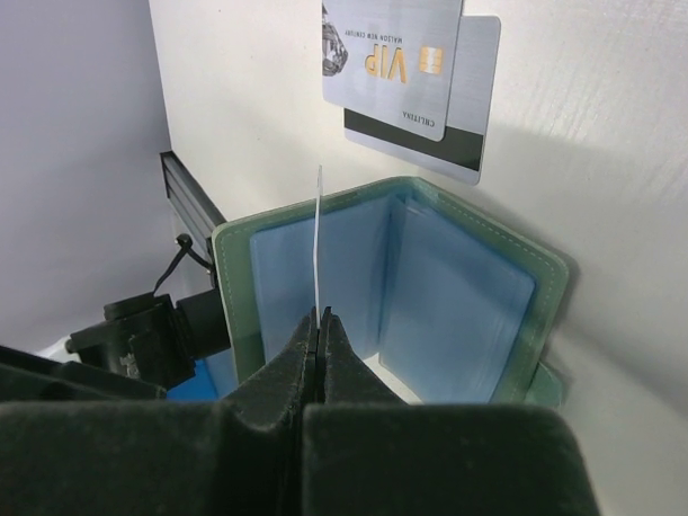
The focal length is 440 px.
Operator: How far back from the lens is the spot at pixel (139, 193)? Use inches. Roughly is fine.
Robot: approximately 25 in
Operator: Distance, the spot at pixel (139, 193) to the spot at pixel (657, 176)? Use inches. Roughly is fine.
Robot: approximately 25 in
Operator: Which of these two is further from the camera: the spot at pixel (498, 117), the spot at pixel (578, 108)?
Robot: the spot at pixel (498, 117)
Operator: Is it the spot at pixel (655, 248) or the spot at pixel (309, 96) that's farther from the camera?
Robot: the spot at pixel (309, 96)
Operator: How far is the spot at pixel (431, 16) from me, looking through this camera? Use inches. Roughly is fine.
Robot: approximately 6 in
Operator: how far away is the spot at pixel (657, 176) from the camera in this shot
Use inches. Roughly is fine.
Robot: approximately 4 in
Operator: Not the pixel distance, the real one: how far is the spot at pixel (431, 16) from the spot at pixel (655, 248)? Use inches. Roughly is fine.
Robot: approximately 4 in
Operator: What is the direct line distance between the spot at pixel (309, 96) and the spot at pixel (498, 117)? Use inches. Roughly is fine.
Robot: approximately 5 in
